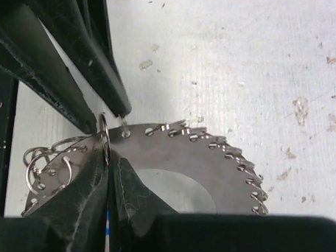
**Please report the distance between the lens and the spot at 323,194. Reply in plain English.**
The spot at 323,194 sits about 9.7 in away.

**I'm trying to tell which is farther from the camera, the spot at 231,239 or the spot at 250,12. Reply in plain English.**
The more distant is the spot at 250,12.

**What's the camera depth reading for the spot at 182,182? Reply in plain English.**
Looks like 9.3 in.

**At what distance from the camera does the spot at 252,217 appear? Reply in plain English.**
About 1.4 in.

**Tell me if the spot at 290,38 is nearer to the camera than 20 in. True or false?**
true

